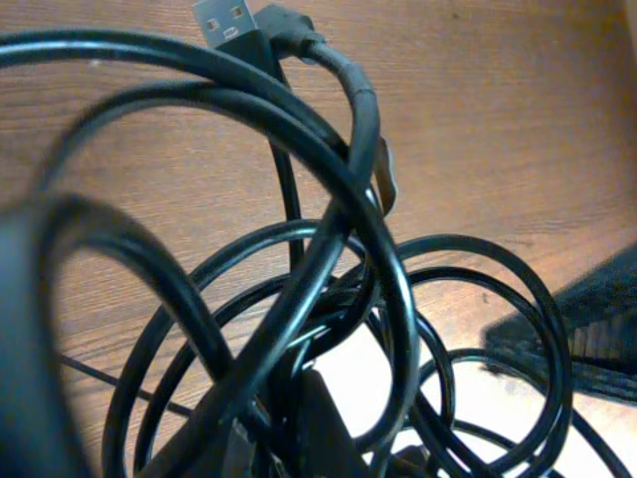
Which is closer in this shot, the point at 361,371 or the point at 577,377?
the point at 577,377

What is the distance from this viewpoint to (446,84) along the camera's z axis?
0.452m

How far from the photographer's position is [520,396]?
0.462 metres

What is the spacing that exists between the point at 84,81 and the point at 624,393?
1.056 ft

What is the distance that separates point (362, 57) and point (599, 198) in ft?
1.318

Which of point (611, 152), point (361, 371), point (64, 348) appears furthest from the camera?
point (611, 152)

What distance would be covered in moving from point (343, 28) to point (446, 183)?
0.578 feet

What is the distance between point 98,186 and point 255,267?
118 mm

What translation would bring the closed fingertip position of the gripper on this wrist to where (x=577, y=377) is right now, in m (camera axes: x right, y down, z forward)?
(0.102, 0.018, 0.069)

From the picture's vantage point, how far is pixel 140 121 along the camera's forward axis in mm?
281

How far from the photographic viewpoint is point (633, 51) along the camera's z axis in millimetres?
699

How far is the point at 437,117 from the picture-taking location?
43.7cm

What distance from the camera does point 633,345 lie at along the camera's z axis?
16.3cm

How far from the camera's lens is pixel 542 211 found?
0.517 metres

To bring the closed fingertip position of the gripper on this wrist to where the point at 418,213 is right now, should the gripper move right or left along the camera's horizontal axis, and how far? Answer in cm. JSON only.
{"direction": "right", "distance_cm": 9.9}

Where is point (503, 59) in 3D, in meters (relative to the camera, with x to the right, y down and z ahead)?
(0.214, -0.209, 0.510)

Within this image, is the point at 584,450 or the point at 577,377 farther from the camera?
the point at 584,450

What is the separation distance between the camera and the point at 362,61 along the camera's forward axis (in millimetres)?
393

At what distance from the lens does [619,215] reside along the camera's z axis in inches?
24.28

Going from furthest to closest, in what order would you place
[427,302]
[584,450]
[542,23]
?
[542,23], [584,450], [427,302]

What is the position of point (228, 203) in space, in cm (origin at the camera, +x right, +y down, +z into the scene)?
(-6.5, -2.5, 30.8)

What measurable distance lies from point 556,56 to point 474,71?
17.9 centimetres

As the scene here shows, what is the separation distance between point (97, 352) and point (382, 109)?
0.306 meters

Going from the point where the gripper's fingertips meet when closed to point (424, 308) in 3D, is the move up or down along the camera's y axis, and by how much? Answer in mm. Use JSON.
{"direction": "down", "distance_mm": 30}

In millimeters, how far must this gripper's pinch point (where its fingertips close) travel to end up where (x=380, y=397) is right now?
291

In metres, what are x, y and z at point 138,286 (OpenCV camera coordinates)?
(-0.115, 0.030, 0.269)

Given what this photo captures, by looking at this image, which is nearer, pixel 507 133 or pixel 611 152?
pixel 507 133
